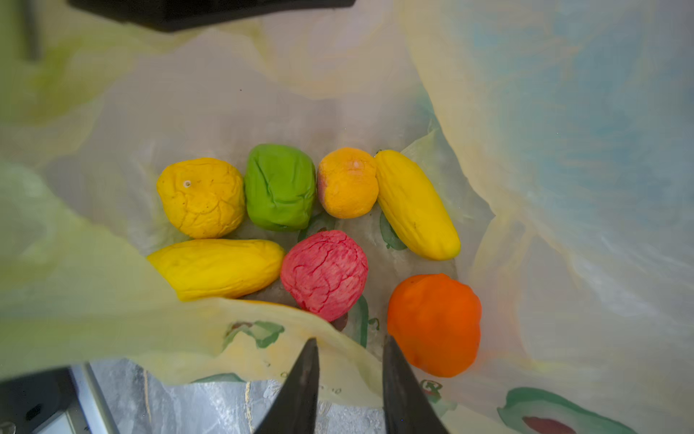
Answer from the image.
### Of the surface at (x=207, y=59) and the surface at (x=437, y=401), which is a longer way from the camera?
surface at (x=207, y=59)

### Which one is farther, camera-wise: the surface at (x=385, y=191) or the fruit at pixel (x=324, y=274)?
surface at (x=385, y=191)

### Need depth of the surface at (x=105, y=151) from the camera. I need it in mm.
269

### how far away is the surface at (x=459, y=307) from the camera in this shot
I need it in mm.
177

### Range to the surface at (x=148, y=200)? I need it in mm.
253

### What's the camera's distance to the surface at (x=391, y=380)? I need it in mm.
75

### Distance of the fruit at pixel (x=324, y=274) relative to the surface at (x=437, y=401)? I need it in mm.
139

### I'd like to know the distance between the surface at (x=148, y=200) and the surface at (x=391, y=380). I need it in mm.
291

